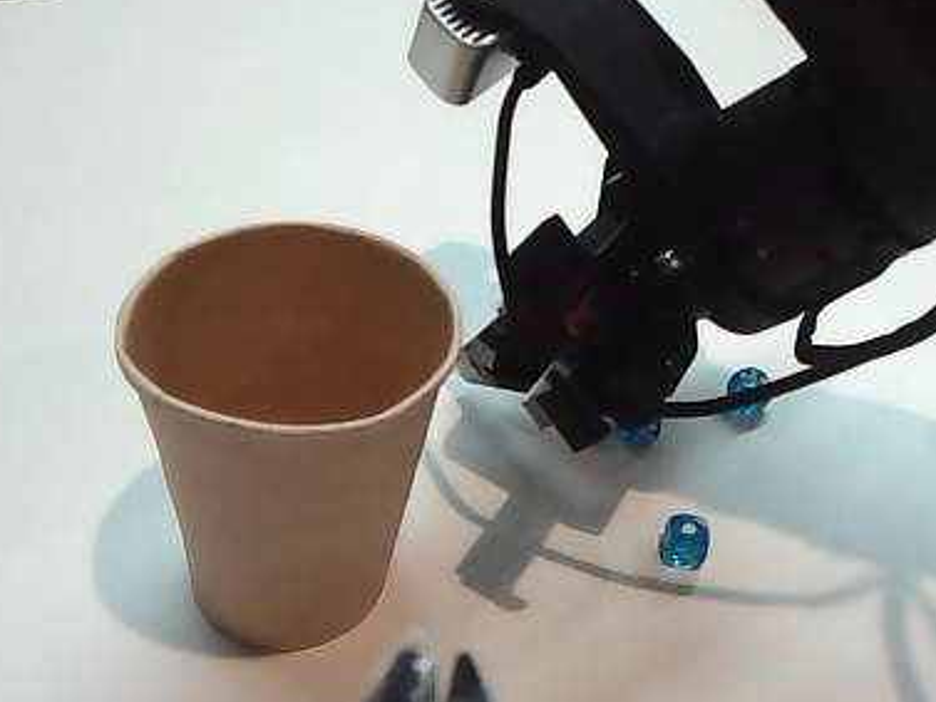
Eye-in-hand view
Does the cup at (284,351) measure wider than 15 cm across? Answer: no
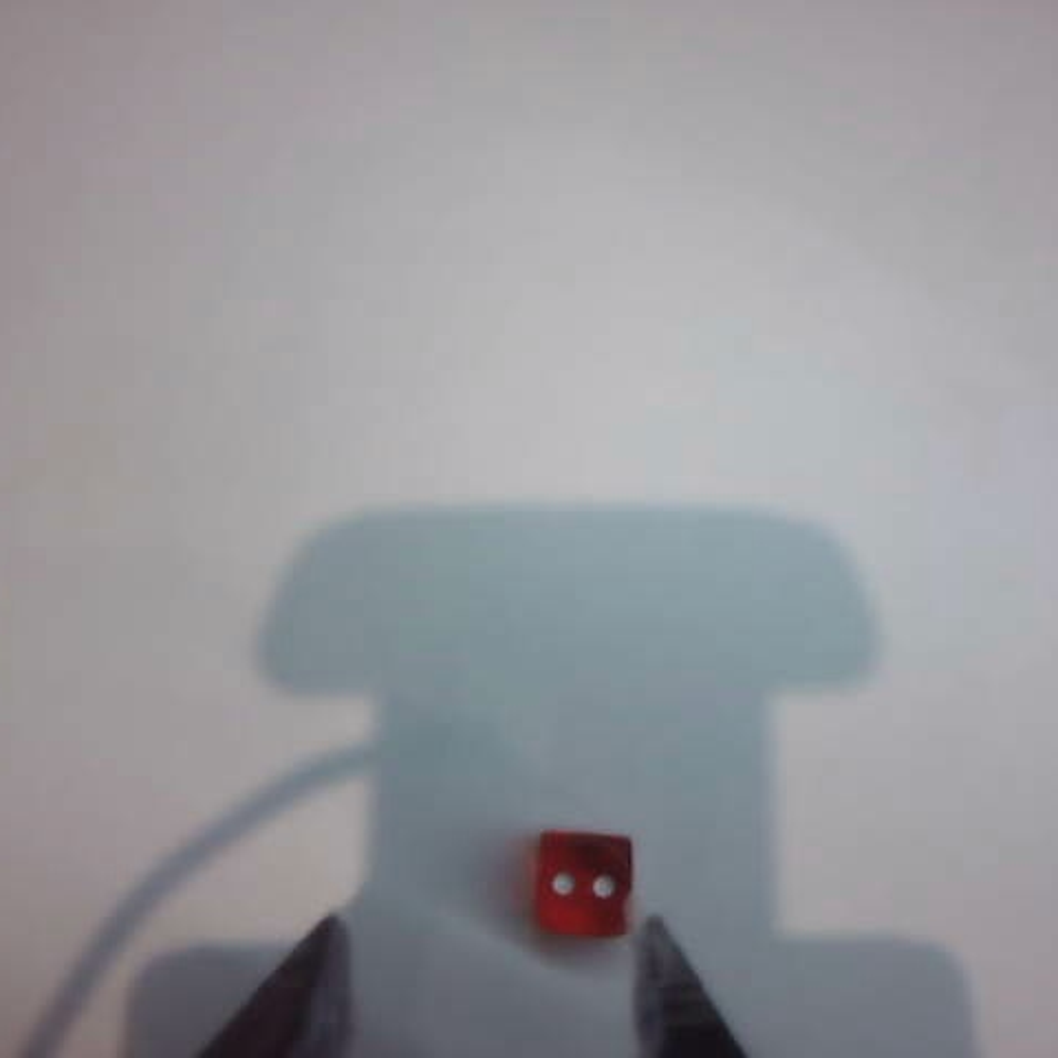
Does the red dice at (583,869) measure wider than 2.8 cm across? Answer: no
